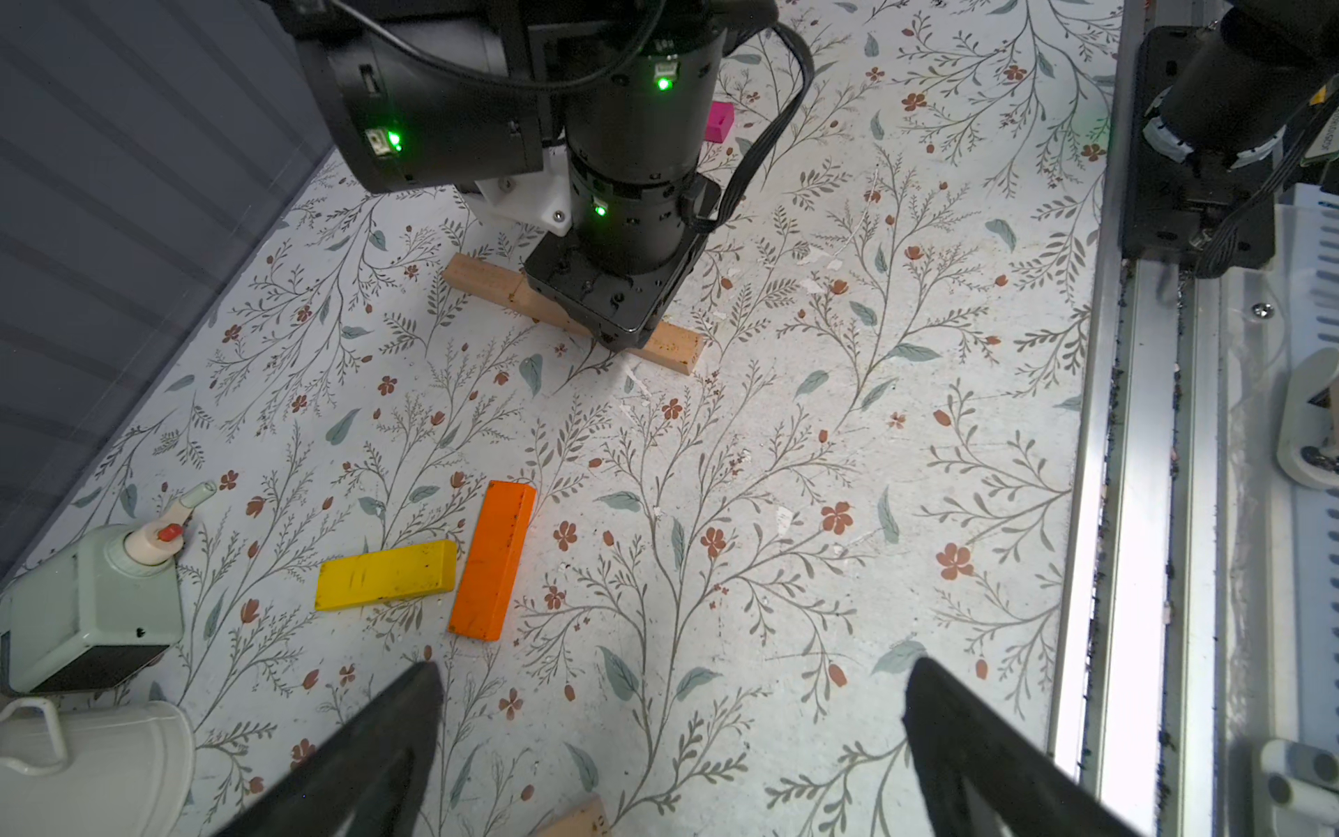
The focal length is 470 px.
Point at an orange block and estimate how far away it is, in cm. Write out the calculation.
Location: (509, 501)
Edges: (468, 553), (518, 566)
Apparent size = sqrt((518 - 468)^2 + (566 - 553)^2) = 52 px
Real size: about 3.2 cm
Distance from the camera = focal length * real size / apparent size = 470 * 3.2 / 52 = 28.9 cm
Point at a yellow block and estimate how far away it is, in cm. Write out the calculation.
Location: (411, 570)
Edges: (317, 586), (455, 564)
Apparent size = sqrt((455 - 317)^2 + (586 - 564)^2) = 140 px
Real size: about 9.4 cm
Distance from the camera = focal length * real size / apparent size = 470 * 9.4 / 140 = 31.6 cm
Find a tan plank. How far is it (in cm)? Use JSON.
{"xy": [671, 350], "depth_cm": 32.2}
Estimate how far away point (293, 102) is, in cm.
49.4
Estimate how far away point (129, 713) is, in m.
0.29
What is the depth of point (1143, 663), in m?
0.23
